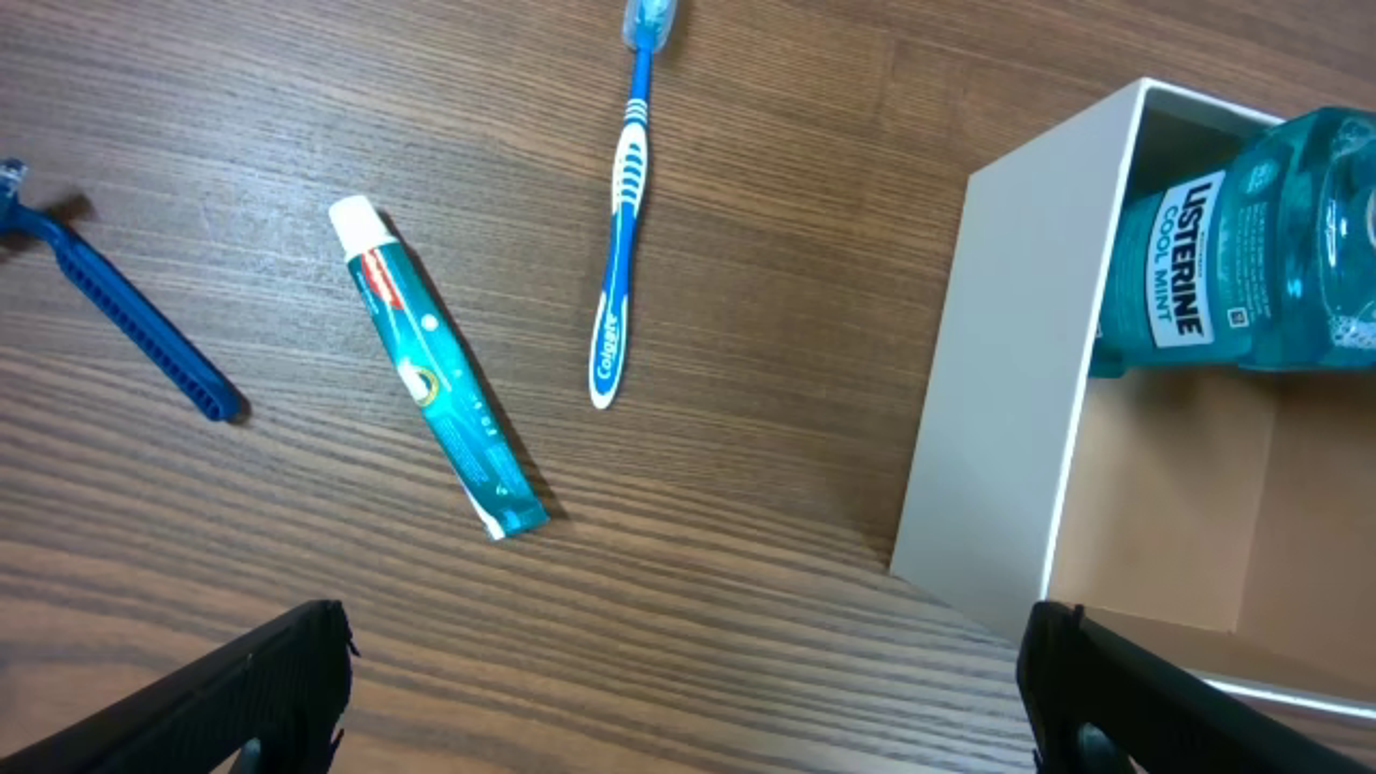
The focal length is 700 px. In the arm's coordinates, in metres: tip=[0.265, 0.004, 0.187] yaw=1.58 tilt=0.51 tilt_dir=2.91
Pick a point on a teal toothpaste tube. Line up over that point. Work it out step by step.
Teal toothpaste tube: pixel (422, 345)
Spot straight below the gripper: (622, 485)
Offset right in the picture ≈ -0.077 m
Offset up in the picture ≈ 0.055 m
Picture right, in the arm's axes = (cos(yaw), sin(yaw)) = (cos(1.58), sin(1.58)) = (-0.009, 1.000)
Picture up, in the arm's axes = (-sin(yaw), cos(yaw)) = (-1.000, -0.009)
Move = offset right × picture right + offset up × picture up = -0.077 × (-0.009, 1.000) + 0.055 × (-1.000, -0.009) = (-0.054, -0.077) m
Goal = tip + move = (0.265, 0.004) + (-0.054, -0.077) = (0.211, -0.073) m
Distance to move = √((-0.054)² + (-0.077)²) = 0.094 m
Already lined up (within 0.02 m)? 0.094 ≥ 0.02, so no
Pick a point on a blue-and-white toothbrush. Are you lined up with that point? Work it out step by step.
Blue-and-white toothbrush: pixel (605, 383)
Spot straight below the gripper: (622, 485)
Offset right in the picture ≈ -0.009 m
Offset up in the picture ≈ 0.042 m
Picture right, in the arm's axes = (cos(yaw), sin(yaw)) = (cos(1.58), sin(1.58)) = (-0.009, 1.000)
Picture up, in the arm's axes = (-sin(yaw), cos(yaw)) = (-1.000, -0.009)
Move = offset right × picture right + offset up × picture up = -0.009 × (-0.009, 1.000) + 0.042 × (-1.000, -0.009) = (-0.042, -0.009) m
Goal = tip + move = (0.265, 0.004) + (-0.042, -0.009) = (0.223, -0.005) m
Distance to move = √((-0.042)² + (-0.009)²) = 0.043 m
Lined up (within 0.02 m)? 0.043 ≥ 0.02, so no
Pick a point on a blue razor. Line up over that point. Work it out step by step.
Blue razor: pixel (89, 269)
Spot straight below the gripper: (622, 485)
Offset right in the picture ≈ -0.201 m
Offset up in the picture ≈ 0.081 m
Picture right, in the arm's axes = (cos(yaw), sin(yaw)) = (cos(1.58), sin(1.58)) = (-0.009, 1.000)
Picture up, in the arm's axes = (-sin(yaw), cos(yaw)) = (-1.000, -0.009)
Move = offset right × picture right + offset up × picture up = -0.201 × (-0.009, 1.000) + 0.081 × (-1.000, -0.009) = (-0.079, -0.202) m
Goal = tip + move = (0.265, 0.004) + (-0.079, -0.202) = (0.186, -0.198) m
Distance to move = √((-0.079)² + (-0.202)²) = 0.217 m
Already lined up (within 0.02 m)? 0.217 ≥ 0.02, so no
